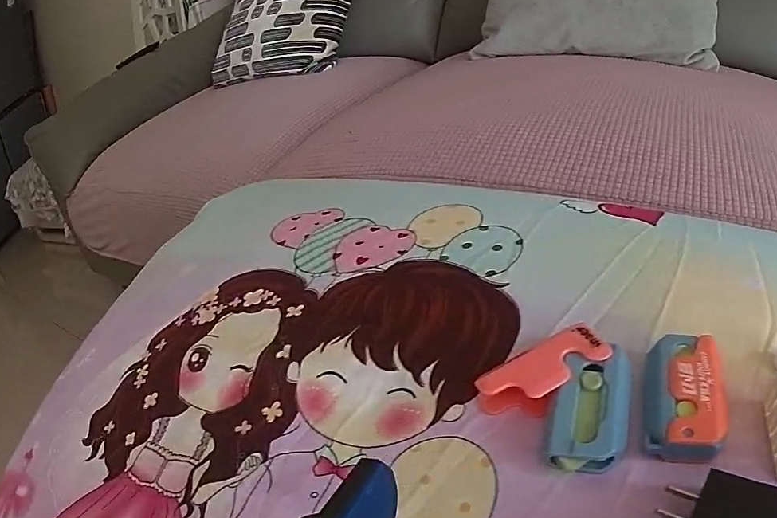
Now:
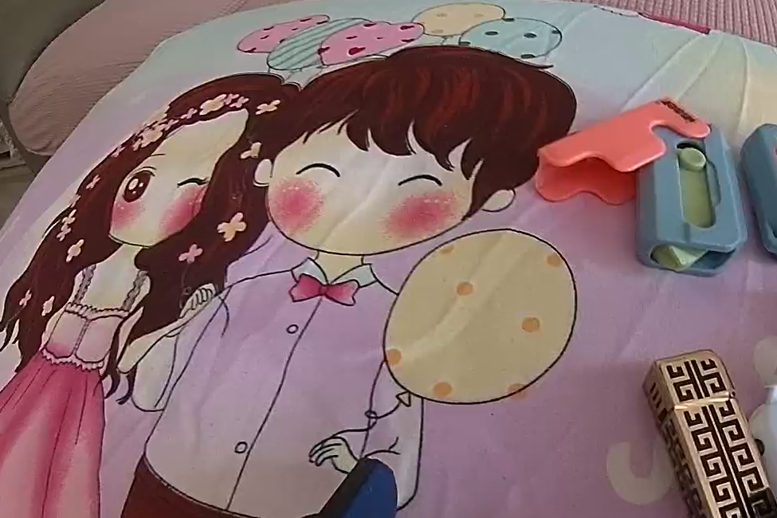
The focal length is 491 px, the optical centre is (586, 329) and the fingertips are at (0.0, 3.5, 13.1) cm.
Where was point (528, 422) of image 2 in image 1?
out of view
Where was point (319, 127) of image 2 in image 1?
[332, 339]
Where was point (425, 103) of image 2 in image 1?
[408, 323]
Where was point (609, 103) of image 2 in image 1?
[546, 321]
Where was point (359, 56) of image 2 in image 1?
[364, 266]
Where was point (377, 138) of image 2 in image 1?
[372, 354]
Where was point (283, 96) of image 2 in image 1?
[306, 301]
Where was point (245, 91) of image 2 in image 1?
[278, 289]
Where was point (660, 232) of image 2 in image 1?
[552, 447]
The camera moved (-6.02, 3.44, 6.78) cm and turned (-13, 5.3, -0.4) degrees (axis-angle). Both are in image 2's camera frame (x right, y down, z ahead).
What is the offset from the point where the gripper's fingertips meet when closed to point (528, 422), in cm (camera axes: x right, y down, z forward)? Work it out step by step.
In image 1: out of view, so can't triangulate
Depth ~ 13.5 cm
Right of the camera = (x - centre x) * depth / focal length = (528 - 586) * 13.5 / 491 = -1.6 cm
Down from the camera = (y - centre y) * depth / focal length = (422 - 329) * 13.5 / 491 = 2.6 cm
From the fingertips = (right, down, depth) - fingertips = (-1.6, 2.6, 13.5) - (0.0, 3.5, 13.1) = (-1.6, -0.9, 0.4) cm
Is that point where the fingertips would close? maybe
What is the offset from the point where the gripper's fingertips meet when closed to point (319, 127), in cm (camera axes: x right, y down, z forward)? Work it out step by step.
In image 1: (332, 339)
Lens distortion: too large to triangulate
Depth ~ 18.2 cm
Right of the camera ~ -11.9 cm
Down from the camera ~ -9.0 cm
From the fingertips = (right, down, depth) - fingertips = (-11.9, -9.0, 18.2) - (0.0, 3.5, 13.1) = (-11.9, -12.5, 5.1) cm
Is that point where the fingertips would close? no
